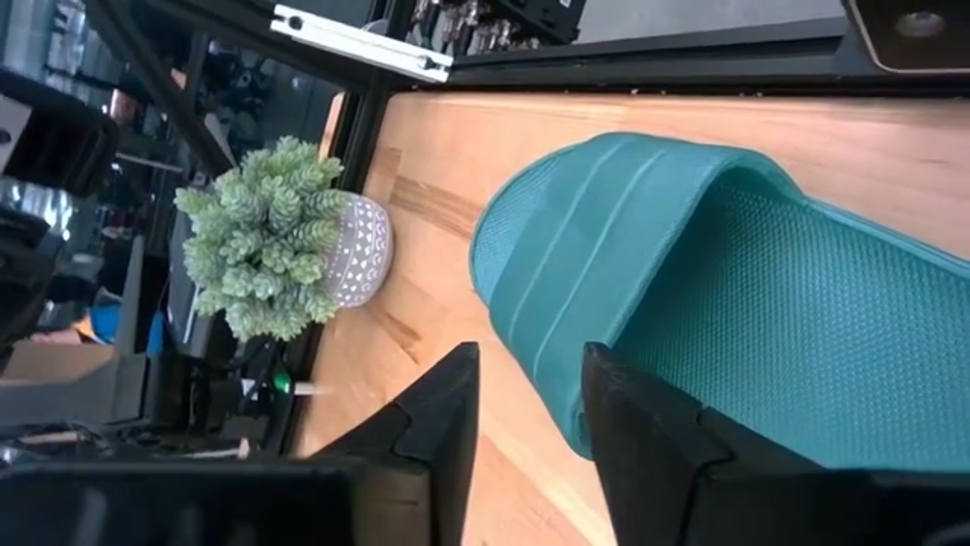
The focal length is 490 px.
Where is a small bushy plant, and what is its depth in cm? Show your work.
Pixel: (264, 214)
Endpoints: (253, 152), (282, 338)
Apparent size = √((282 - 253)² + (338 - 152)²) = 188 px
Real size ≈ 13.6 cm
Distance = focal length × real size / apparent size = 490 × 13.6 / 188 = 35.4 cm
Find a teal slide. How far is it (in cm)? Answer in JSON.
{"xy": [658, 251], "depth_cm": 13.6}
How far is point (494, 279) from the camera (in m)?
0.211
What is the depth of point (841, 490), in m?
0.038
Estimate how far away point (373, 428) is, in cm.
6.7
